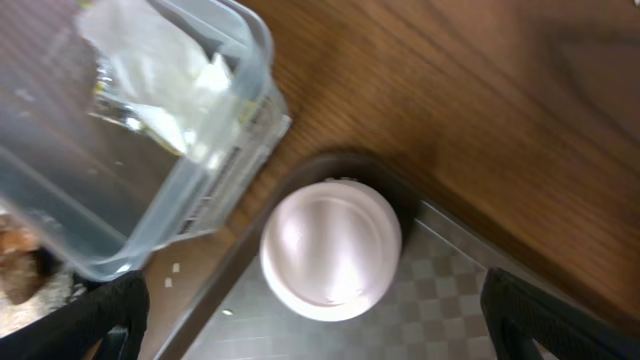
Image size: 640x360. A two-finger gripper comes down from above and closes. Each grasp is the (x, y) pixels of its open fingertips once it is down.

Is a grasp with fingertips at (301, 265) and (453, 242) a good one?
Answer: No

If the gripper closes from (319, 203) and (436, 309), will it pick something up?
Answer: No

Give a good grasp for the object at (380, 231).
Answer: [[278, 191], [395, 302]]

